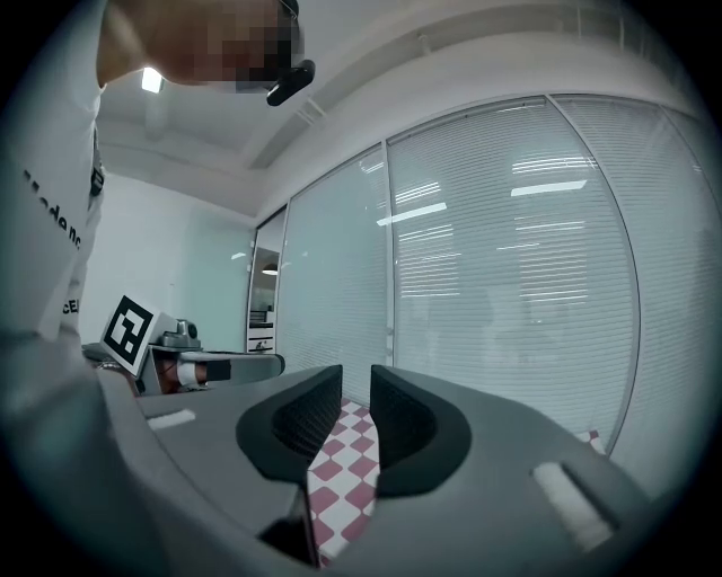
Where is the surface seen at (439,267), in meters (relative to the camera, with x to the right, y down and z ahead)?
(0.360, -0.075, 0.710)

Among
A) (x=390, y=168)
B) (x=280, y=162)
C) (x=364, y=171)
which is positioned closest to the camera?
(x=390, y=168)

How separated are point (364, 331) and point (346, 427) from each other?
46.0 cm

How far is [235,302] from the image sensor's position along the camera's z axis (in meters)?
2.00

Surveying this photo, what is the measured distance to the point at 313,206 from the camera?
4.500 feet

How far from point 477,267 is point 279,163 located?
9.561 feet

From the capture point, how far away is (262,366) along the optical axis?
150 millimetres

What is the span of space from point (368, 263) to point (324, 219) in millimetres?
578

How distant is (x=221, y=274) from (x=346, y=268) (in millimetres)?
1893

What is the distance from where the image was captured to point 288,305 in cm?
137.3

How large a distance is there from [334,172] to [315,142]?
799mm

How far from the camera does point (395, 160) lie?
3.038 ft

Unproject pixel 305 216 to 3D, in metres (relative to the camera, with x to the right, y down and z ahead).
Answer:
(-0.462, -0.599, 1.421)

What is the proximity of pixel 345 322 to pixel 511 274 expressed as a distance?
83.3 centimetres

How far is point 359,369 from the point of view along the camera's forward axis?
0.86 m

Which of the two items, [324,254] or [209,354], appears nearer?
[209,354]

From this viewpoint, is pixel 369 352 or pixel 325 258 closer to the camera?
pixel 369 352

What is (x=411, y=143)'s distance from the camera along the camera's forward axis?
87.7 cm

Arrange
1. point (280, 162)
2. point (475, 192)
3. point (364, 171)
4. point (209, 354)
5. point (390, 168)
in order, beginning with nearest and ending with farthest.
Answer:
point (209, 354)
point (475, 192)
point (390, 168)
point (364, 171)
point (280, 162)

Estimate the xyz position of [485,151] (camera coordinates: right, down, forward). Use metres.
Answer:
(0.644, -0.670, 0.610)

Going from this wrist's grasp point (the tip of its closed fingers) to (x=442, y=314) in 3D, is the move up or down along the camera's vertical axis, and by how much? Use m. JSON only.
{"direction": "down", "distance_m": 0.075}

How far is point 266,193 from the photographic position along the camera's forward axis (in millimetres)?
2221

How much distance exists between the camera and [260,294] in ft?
8.02

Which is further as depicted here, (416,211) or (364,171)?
(364,171)

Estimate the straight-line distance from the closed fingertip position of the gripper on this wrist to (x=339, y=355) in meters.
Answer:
0.94

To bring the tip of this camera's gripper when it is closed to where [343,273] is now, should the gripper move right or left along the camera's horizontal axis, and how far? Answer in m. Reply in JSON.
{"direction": "left", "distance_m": 0.078}

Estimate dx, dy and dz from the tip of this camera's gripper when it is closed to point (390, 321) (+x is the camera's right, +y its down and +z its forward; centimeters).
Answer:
(16.2, 12.0, 67.4)
